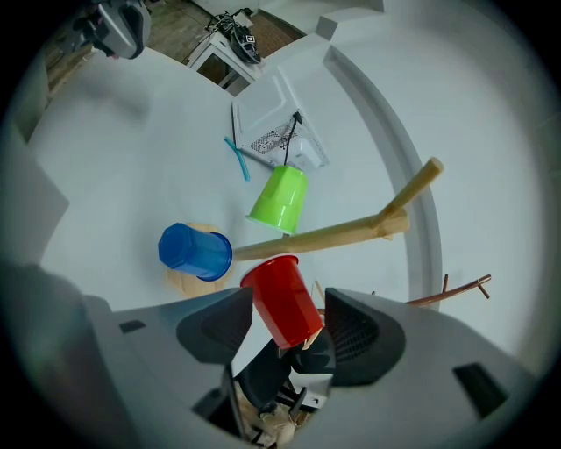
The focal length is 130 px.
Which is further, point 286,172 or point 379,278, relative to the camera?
point 379,278

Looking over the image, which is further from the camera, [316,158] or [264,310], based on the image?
[316,158]

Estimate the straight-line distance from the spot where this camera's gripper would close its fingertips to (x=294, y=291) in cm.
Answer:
2.3

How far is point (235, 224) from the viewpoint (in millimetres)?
364

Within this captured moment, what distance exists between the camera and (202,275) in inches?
5.87

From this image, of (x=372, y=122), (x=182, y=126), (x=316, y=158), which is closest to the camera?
(x=182, y=126)

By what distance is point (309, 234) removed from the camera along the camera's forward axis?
128 millimetres

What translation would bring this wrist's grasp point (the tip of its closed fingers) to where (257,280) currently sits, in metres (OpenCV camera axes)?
(-0.019, -0.001, 0.006)

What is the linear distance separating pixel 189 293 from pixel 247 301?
0.211m

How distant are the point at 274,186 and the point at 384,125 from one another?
1010mm

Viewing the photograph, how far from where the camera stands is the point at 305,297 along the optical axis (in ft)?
0.382

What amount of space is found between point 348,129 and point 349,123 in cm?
5.3

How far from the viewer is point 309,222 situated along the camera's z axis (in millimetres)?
904

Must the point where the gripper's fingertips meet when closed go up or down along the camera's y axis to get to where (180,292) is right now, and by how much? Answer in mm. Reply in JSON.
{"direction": "down", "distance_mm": 80}

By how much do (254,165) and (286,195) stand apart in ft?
1.414

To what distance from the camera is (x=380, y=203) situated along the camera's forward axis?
69.4cm

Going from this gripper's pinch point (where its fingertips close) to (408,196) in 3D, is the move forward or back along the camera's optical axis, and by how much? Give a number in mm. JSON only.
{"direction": "back", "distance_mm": 51}

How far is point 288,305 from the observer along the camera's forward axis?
0.372ft

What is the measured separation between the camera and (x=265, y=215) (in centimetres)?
14.2

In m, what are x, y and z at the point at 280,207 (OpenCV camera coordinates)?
(-0.006, -0.017, 0.146)

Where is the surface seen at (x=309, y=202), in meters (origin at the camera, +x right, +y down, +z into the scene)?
(0.162, -0.142, 0.900)

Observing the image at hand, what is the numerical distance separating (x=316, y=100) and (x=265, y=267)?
1.288 meters

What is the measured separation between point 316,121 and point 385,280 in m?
1.203

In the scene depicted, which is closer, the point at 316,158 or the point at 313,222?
the point at 316,158

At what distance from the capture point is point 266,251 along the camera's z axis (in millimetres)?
154

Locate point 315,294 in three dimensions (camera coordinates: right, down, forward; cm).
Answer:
(17.5, 43.7, 74.5)

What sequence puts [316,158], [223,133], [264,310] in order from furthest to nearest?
[316,158] > [223,133] > [264,310]
